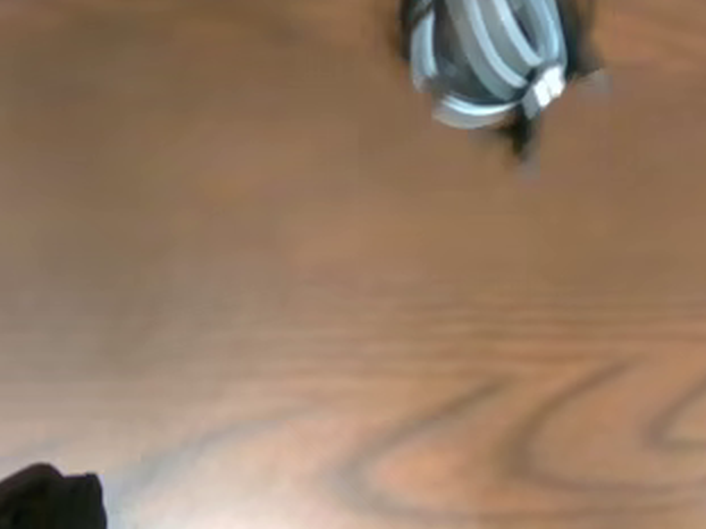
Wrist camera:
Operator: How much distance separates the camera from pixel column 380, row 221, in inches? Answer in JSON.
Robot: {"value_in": 15.0}
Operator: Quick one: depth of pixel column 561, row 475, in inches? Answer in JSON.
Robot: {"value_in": 16.0}
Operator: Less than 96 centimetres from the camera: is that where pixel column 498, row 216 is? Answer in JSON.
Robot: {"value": true}
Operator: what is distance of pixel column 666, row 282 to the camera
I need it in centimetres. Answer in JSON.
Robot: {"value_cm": 43.5}
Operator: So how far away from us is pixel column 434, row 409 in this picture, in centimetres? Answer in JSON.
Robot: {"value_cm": 38.5}
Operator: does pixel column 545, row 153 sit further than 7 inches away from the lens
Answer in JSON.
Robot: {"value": true}
